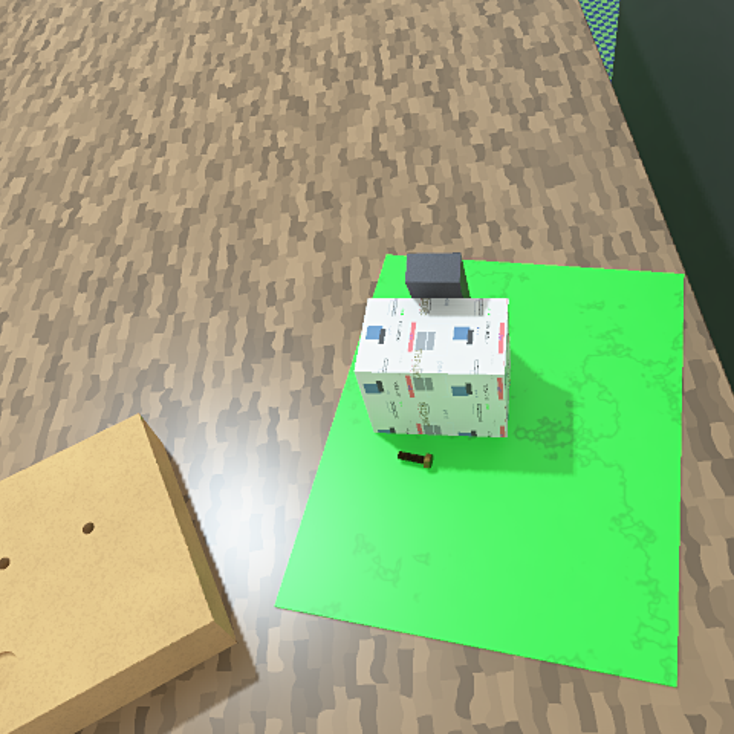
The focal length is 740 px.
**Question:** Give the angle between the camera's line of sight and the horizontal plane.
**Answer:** 53°.

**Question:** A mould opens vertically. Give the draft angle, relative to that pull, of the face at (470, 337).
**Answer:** 90°.

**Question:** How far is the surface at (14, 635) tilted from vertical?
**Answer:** 90°.

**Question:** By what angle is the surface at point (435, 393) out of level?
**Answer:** 90°.

